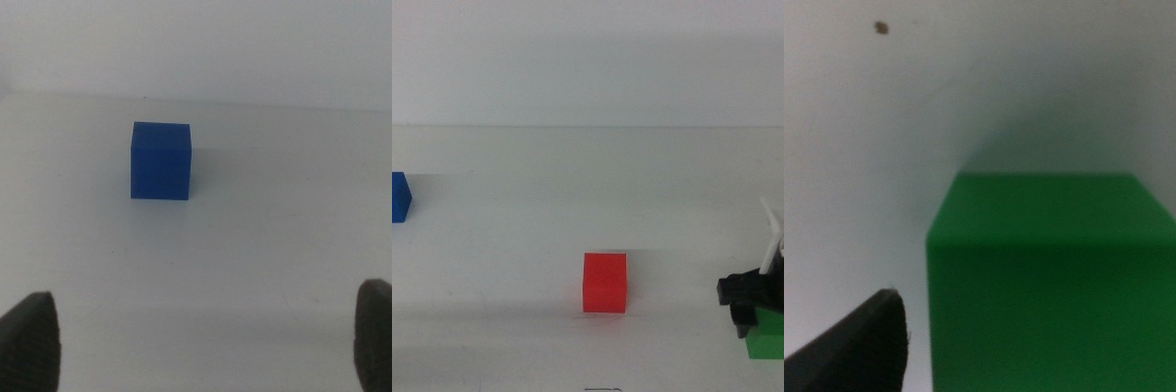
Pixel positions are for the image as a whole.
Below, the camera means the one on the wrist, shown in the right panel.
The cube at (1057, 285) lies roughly 0.017 metres from the fingertips.
